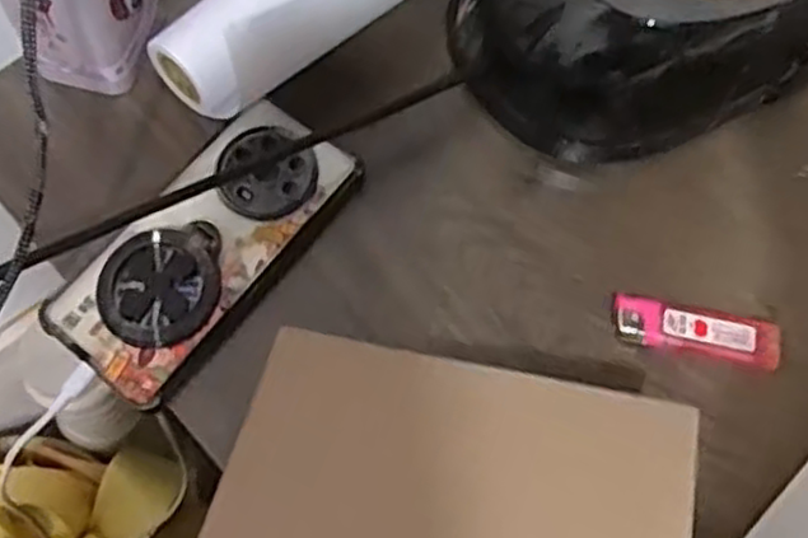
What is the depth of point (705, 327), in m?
0.416
